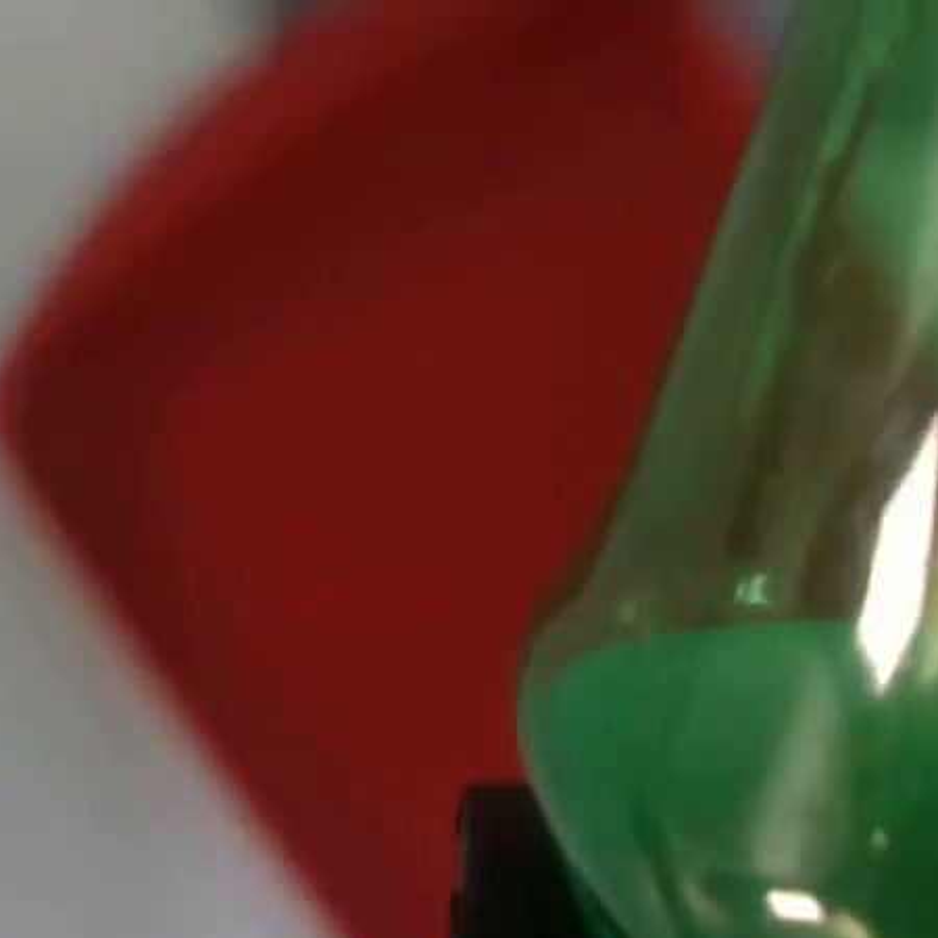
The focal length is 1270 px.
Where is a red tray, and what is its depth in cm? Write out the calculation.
Position in the image: (322, 401)
Endpoints: (33, 318), (591, 523)
Size in pixels = sqrt((591 - 33)^2 + (523 - 318)^2) = 594 px
Actual size ≈ 16.5 cm
Distance = focal length * actual size / size in pixels = 1270 * 16.5 / 594 = 35.3 cm
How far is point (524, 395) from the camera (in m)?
0.37
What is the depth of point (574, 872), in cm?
9.7
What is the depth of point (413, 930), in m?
0.32
